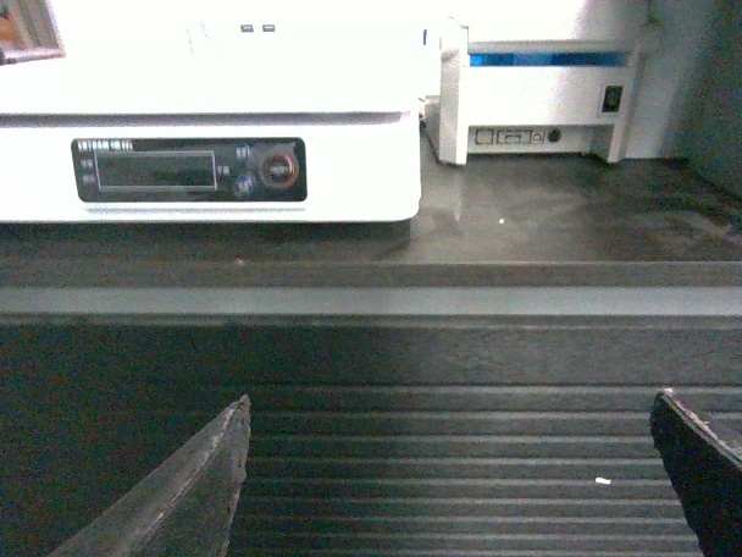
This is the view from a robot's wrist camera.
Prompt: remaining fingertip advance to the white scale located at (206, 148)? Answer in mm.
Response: approx. 205 millimetres

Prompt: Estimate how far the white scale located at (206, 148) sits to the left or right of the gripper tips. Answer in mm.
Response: 120 millimetres to the left

